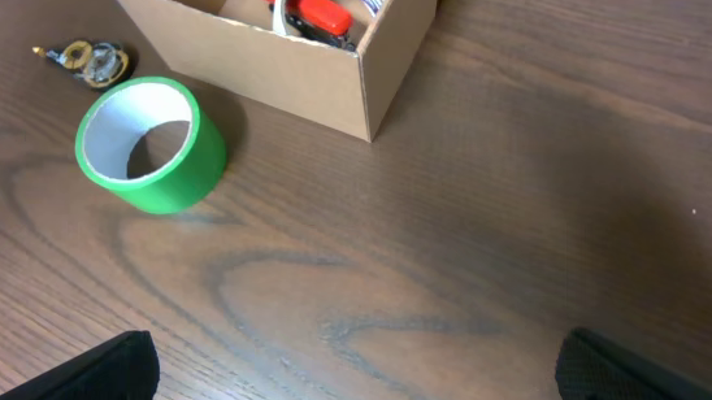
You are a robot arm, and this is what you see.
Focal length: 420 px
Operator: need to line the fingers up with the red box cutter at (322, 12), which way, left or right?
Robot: Hmm, left.
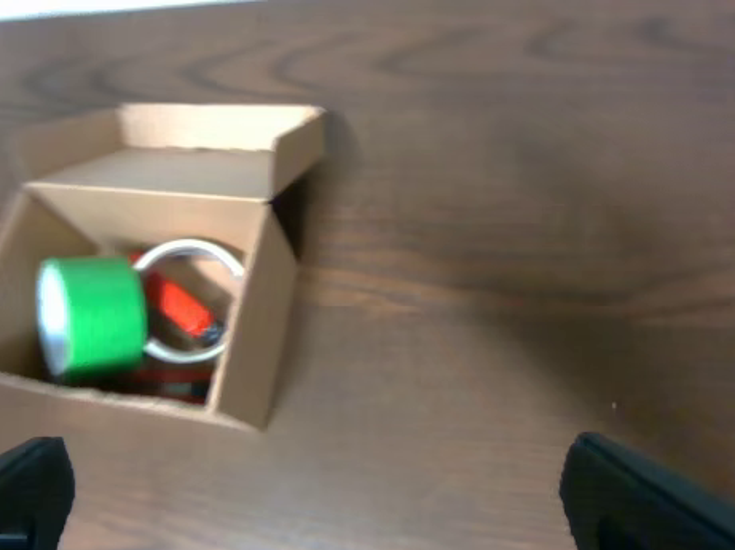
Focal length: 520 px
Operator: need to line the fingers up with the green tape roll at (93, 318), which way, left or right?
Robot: Hmm, left.
